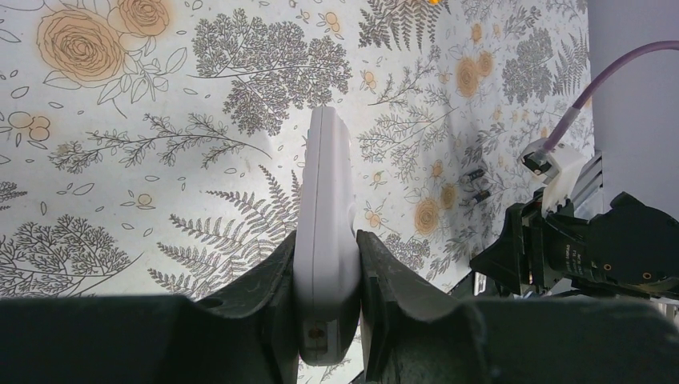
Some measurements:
am i right that the point at (339, 30) is further from camera than the point at (524, 56)
Write 1 for yes and 0 for no. Answer: 0
Does the camera see the point at (160, 114) at a greater distance than the point at (288, 362)? Write 1 for yes and 0 for no. Answer: 1
How far is the point at (160, 114) from the point at (524, 56) (centimeters)? Answer: The distance is about 47.2 centimetres.
